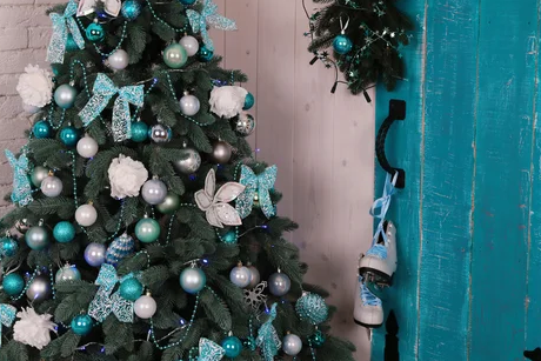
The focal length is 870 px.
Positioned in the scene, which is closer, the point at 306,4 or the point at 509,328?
the point at 509,328

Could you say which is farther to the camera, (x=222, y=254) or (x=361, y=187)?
(x=361, y=187)

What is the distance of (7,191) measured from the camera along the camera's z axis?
274 cm

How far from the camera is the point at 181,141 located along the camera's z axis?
215 cm

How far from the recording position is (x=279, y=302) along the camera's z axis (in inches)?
93.4

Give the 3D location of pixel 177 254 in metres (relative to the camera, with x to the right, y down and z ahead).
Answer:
(-0.23, 0.18, 2.10)

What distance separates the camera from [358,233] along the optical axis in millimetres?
2659

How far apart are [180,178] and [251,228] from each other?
281 mm

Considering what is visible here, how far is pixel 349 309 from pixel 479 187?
65cm

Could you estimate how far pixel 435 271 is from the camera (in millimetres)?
2449

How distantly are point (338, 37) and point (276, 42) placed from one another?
48 centimetres

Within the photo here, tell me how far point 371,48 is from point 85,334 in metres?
1.06

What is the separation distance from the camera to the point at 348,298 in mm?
2740

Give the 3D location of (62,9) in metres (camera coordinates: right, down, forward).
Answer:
(-0.52, -0.43, 2.19)

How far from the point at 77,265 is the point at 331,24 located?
3.10ft

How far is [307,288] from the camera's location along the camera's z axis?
250cm

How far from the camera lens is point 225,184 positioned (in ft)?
7.09

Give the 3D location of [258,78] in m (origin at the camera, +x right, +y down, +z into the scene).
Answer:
(-0.04, -0.34, 2.89)

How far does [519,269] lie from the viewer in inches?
88.6

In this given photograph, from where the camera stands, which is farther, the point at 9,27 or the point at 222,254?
the point at 9,27

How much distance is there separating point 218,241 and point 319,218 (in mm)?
633
